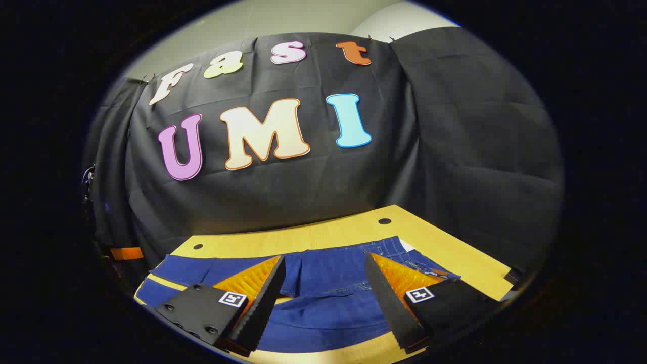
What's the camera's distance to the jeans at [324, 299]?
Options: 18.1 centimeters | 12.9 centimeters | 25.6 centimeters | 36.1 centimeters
25.6 centimeters
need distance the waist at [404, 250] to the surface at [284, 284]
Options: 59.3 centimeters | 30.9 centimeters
30.9 centimeters
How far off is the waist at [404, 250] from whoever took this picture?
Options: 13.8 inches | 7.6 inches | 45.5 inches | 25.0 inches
13.8 inches
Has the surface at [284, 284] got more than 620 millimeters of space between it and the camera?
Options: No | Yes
No
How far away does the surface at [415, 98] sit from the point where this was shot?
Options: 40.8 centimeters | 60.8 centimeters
60.8 centimeters
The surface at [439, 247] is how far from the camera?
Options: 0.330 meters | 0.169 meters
0.330 meters
